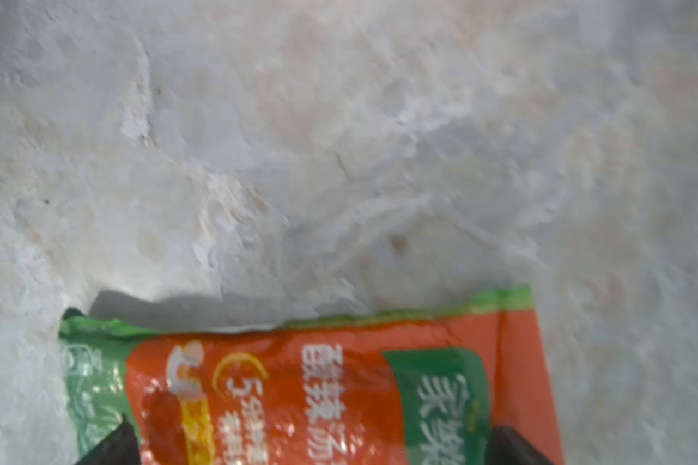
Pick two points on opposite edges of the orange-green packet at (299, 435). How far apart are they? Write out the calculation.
Real size ≈ 13.1 cm
Edge pixels: (79, 447), (556, 423)
Apparent size = √((556 - 79)² + (447 - 423)²) = 478 px
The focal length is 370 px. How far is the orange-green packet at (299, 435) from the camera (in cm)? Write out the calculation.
Distance from the camera = focal length · real size / apparent size = 370 · 13.1 / 478 = 10.1 cm
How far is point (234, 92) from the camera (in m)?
0.10
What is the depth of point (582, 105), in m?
0.09
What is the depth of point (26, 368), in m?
0.12
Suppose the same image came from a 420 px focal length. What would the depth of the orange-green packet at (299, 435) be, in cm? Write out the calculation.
Distance from the camera = focal length · real size / apparent size = 420 · 13.1 / 478 = 11.5 cm
